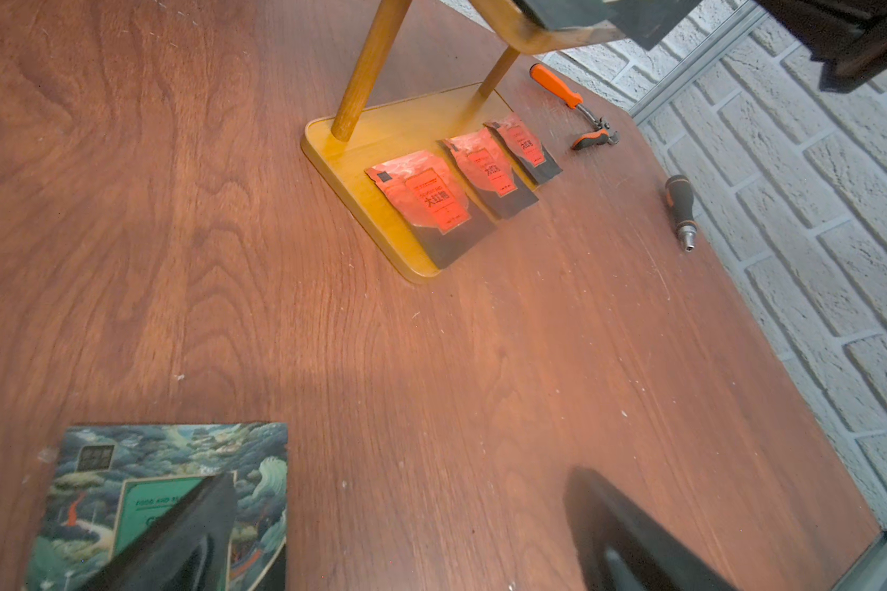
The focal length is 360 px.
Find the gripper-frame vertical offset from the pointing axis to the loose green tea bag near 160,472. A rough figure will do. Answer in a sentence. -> The TCP, moving up or down in the end effector's frame to center on the loose green tea bag near 160,472, needs to go 4 centimetres down.
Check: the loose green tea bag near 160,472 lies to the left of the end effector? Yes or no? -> Yes.
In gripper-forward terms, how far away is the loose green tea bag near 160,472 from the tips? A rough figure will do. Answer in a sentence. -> The approach-axis offset between the TCP and the loose green tea bag near 160,472 is 3 centimetres.
